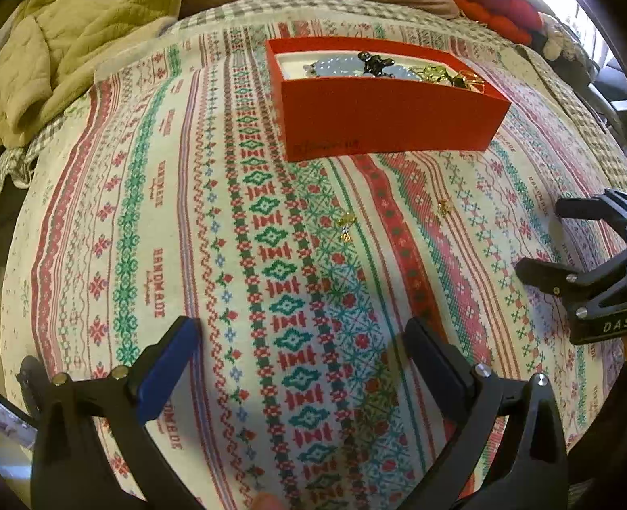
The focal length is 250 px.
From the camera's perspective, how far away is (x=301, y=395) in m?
0.093

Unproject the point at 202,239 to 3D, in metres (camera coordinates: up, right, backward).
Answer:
(0.008, -0.059, -0.123)

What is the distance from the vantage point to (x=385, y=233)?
129mm

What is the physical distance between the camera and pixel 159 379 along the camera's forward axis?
2.59 inches

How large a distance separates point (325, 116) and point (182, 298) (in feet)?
0.403

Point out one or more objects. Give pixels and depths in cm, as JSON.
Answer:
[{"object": "patterned cloth", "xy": [180, 245], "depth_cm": 12.2}]

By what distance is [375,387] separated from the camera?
97mm

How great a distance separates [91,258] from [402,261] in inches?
7.67

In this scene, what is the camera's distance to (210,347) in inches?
4.00

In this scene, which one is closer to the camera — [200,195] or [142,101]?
[200,195]

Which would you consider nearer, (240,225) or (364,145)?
(240,225)

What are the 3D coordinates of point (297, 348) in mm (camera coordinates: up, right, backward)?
(-41, -6, -103)

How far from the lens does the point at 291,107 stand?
0.368 feet

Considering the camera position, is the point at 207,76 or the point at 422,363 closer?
the point at 422,363

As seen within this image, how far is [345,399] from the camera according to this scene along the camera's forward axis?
0.093 m

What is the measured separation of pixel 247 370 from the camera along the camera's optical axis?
3.84 inches

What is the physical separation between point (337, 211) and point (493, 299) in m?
0.106

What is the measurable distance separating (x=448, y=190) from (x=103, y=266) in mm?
230
